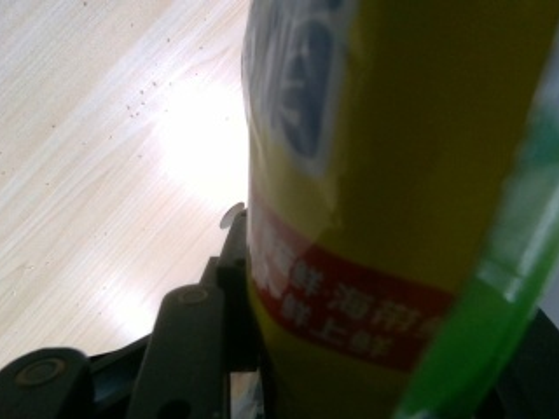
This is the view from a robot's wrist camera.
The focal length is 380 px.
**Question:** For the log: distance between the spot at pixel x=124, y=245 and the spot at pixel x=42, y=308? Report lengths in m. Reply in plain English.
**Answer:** Straight-line distance, the spot at pixel x=124, y=245 to the spot at pixel x=42, y=308: 0.099 meters.

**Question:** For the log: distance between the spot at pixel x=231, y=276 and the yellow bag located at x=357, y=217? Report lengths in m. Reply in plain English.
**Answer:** Straight-line distance, the spot at pixel x=231, y=276 to the yellow bag located at x=357, y=217: 0.040 meters.

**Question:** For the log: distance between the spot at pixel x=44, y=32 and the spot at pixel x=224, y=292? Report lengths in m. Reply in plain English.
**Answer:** Straight-line distance, the spot at pixel x=44, y=32 to the spot at pixel x=224, y=292: 0.201 meters.

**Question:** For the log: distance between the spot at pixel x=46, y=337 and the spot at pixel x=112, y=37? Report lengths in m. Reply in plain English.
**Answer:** Straight-line distance, the spot at pixel x=46, y=337 to the spot at pixel x=112, y=37: 0.354 meters.

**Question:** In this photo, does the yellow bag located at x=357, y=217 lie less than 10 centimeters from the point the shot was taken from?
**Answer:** Yes

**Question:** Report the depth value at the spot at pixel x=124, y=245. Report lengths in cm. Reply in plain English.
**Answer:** The spot at pixel x=124, y=245 lies at roughly 43.6 centimeters from the camera.

